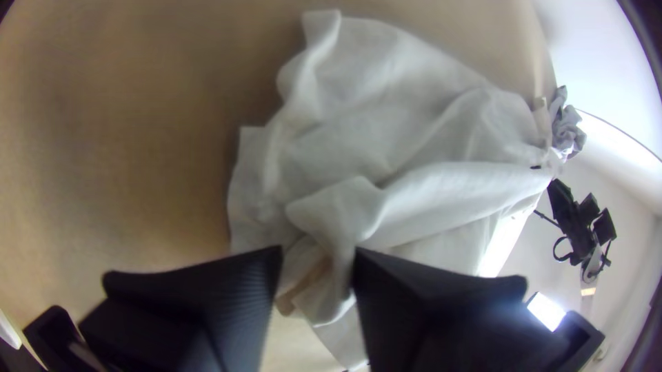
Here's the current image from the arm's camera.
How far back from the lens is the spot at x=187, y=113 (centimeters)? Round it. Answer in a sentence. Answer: It's roughly 10 centimeters from the lens.
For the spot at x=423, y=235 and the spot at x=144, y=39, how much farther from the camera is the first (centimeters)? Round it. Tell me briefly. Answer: 7 centimeters farther.
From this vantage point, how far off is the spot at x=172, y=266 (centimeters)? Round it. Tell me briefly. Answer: Looks like 12 centimeters.
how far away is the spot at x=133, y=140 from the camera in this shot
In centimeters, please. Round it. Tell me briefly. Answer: Approximately 9 centimeters.
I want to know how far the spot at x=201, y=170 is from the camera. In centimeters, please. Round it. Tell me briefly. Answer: Somewhere near 11 centimeters.
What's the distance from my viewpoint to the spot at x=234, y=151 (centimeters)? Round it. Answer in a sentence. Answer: I'd estimate 11 centimeters.
